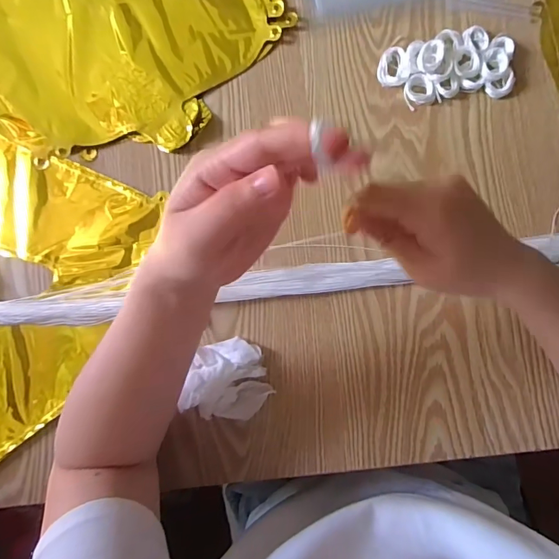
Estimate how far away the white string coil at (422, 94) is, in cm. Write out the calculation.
Opposite edges: (417, 73), (427, 105)
True span ≈ 3.2 cm
Span in pixels = √((427 - 417)² + (105 - 73)²) = 34 px
Focal length ≈ 430 px
Distance from the camera = focal length · true span / span in pixels = 430 · 3.2 / 34 = 40.5 cm
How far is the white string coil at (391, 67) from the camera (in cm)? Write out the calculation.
Opposite edges: (393, 46), (393, 87)
True span ≈ 3.9 cm
Span in pixels = 87 - 46 = 41 px
Distance from the camera = focal length · true span / span in pixels = 430 · 3.9 / 41 = 40.9 cm
